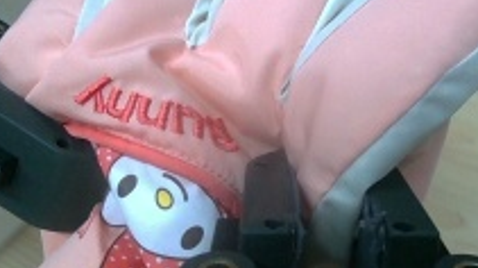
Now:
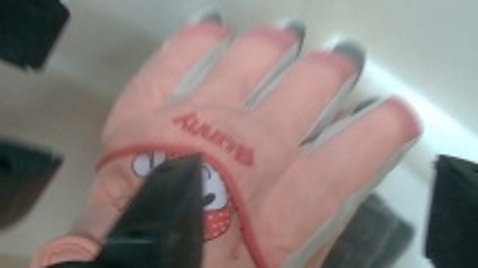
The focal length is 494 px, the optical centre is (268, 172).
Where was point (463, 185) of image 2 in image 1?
on the gripper
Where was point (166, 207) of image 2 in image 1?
on the gripper
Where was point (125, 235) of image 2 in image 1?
on the gripper
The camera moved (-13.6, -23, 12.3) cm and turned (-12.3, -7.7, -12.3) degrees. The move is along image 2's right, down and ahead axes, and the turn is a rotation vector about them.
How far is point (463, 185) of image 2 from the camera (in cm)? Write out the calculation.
In image 1: it moves with the camera, so can't triangulate
Depth by eye ≈ 8.9 cm
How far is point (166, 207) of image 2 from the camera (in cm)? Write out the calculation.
In image 1: it moves with the camera, so can't triangulate
Depth by eye ≈ 8.2 cm
